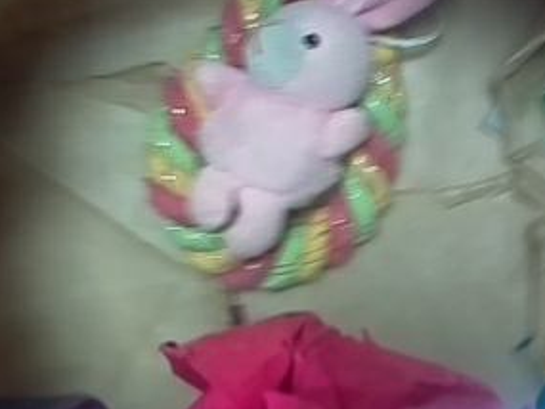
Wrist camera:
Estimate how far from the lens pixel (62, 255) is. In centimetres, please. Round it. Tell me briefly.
In this image, the depth of pixel (62, 255) is roughly 23 cm.
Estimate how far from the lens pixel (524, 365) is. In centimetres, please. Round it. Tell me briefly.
In this image, the depth of pixel (524, 365) is roughly 21 cm.
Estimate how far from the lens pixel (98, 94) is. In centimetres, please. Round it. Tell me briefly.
In this image, the depth of pixel (98, 94) is roughly 22 cm.
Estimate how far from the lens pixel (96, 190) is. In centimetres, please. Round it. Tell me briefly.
In this image, the depth of pixel (96, 190) is roughly 23 cm.
